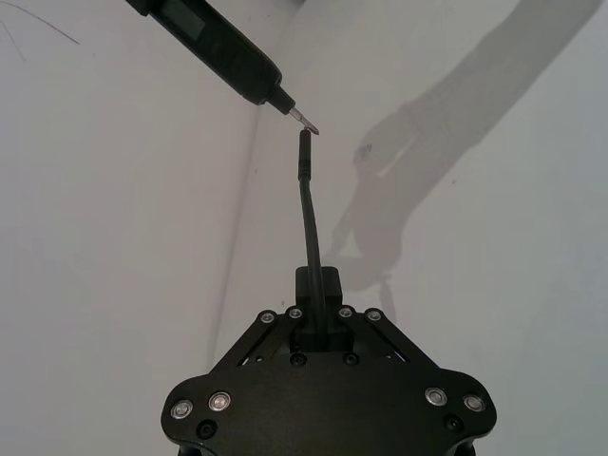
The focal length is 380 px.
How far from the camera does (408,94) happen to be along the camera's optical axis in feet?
1.302

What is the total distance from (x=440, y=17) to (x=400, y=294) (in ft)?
1.088

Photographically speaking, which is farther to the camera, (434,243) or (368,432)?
(434,243)

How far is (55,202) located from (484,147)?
552mm

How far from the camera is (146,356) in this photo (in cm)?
53.5

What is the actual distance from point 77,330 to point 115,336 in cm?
4.9

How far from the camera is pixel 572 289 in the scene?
0.652 ft

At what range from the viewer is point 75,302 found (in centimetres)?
49.9

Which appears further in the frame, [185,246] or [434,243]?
[185,246]

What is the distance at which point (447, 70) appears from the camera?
366mm

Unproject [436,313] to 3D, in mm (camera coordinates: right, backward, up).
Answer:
(91, -254, -57)

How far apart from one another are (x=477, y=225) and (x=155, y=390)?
490mm

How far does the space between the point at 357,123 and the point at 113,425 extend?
1.640ft

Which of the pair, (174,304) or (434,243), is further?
(174,304)

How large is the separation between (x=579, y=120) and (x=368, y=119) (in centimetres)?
22.7

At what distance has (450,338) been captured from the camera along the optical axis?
0.237 m

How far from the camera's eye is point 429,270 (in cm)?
27.4

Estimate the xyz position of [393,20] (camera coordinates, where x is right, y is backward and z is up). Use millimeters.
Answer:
(124, -508, 287)

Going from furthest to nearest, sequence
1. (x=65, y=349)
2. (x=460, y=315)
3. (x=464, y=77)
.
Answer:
(x=65, y=349) → (x=464, y=77) → (x=460, y=315)

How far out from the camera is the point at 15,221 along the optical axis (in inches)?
19.30

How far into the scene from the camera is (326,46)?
2.145ft

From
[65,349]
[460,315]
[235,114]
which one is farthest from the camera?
[235,114]

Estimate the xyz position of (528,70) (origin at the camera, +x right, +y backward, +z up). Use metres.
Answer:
(0.177, -0.291, 0.125)
